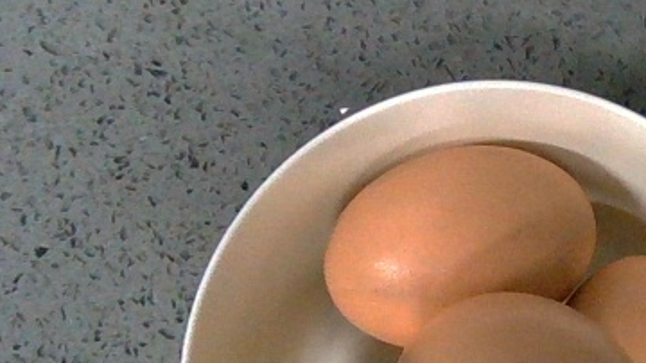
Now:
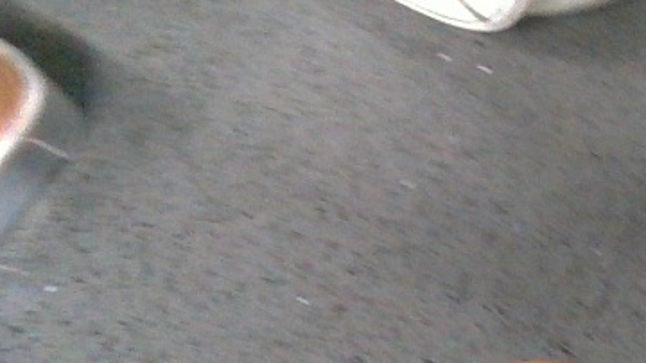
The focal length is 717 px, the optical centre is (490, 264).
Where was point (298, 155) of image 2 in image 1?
out of view
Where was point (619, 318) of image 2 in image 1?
[204, 9]
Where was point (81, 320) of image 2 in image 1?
out of view
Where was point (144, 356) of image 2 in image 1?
out of view
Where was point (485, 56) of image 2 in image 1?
out of view
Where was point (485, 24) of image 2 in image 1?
out of view
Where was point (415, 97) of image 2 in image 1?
out of view
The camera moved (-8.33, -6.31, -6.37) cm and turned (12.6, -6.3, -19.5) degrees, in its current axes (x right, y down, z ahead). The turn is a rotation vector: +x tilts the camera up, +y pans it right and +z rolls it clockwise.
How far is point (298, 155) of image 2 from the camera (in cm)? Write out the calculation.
Match in image 1: out of view, so can't triangulate
Depth: about 30.2 cm
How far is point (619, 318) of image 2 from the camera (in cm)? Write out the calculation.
Match in image 1: (204, 9)
Lens distortion: small
With the camera's turn undone = (204, 9) rotated by (-12.6, 6.3, 19.5) degrees = (371, 119)
Disparity in x = 371 - 619 = -248 px
Pixels from centre = 371 - 490 = -119 px
Depth = (focal length * move right - pixels from centre * move ahead) / disparity = (717 * (-8.33) - (-119) * (-6.37)) / (-248) = (-5972.61 - 758.03) / (-248) = -6730.64 / (-248) = 27.1 cm
